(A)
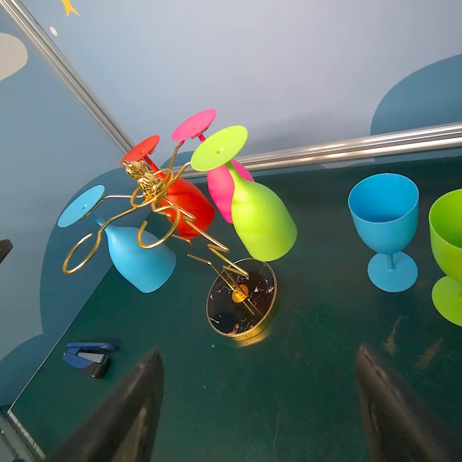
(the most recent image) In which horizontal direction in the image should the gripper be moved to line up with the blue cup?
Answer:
right
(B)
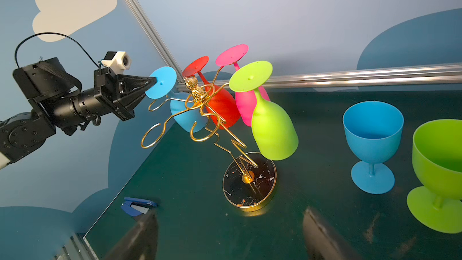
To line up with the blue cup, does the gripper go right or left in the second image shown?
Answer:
right
